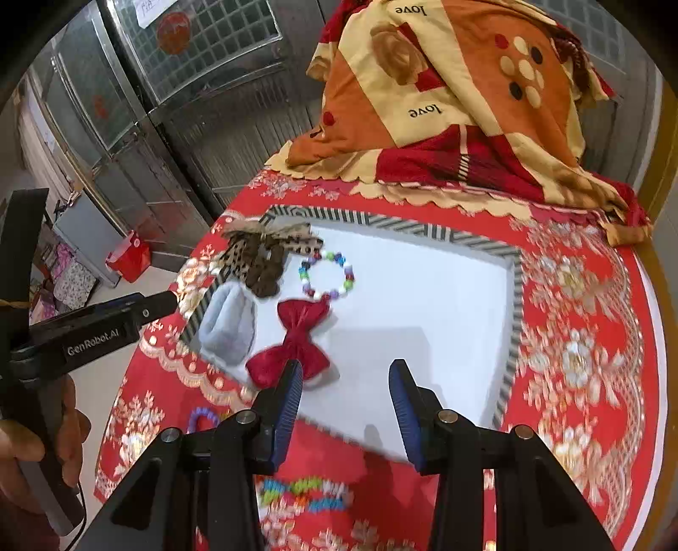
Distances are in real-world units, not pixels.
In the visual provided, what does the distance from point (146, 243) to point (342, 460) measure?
2553mm

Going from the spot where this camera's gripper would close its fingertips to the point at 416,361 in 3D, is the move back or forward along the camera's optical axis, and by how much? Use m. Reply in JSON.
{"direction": "forward", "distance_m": 0.100}

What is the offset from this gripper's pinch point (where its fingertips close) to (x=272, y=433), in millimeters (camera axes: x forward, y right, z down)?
(-56, -23, 5)

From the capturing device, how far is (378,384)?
0.742ft

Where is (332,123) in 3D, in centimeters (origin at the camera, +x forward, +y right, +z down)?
(40.6, -1.8, -33.1)

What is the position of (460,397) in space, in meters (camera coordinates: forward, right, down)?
(0.202, 0.104, 0.085)

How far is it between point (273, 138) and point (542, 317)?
0.848 m

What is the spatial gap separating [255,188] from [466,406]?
489 mm

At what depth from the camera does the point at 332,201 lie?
38.6 cm

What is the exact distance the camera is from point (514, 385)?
196 mm

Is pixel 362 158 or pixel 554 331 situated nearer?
pixel 554 331

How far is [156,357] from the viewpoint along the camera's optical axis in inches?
11.73

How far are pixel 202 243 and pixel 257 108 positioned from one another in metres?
0.542

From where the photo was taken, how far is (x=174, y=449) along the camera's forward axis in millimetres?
58

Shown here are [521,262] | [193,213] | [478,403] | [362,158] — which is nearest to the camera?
[478,403]

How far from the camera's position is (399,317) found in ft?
0.840

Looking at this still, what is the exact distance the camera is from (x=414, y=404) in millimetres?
86

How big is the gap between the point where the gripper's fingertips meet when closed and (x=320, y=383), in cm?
11.8

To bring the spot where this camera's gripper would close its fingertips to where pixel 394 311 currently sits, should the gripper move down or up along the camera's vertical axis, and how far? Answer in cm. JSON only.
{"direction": "up", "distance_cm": 2.6}

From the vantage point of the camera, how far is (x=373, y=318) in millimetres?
262

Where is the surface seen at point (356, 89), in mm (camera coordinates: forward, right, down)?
(358, 27, -381)

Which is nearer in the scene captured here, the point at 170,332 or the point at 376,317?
the point at 376,317

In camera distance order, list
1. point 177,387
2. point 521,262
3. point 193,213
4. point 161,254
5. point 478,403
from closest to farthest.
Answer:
point 478,403 < point 521,262 < point 177,387 < point 193,213 < point 161,254

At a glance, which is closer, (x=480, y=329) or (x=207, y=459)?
(x=207, y=459)

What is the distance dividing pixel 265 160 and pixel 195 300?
67.5 cm

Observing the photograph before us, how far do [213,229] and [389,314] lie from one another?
1.086 feet

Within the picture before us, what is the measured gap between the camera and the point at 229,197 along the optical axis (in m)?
1.047
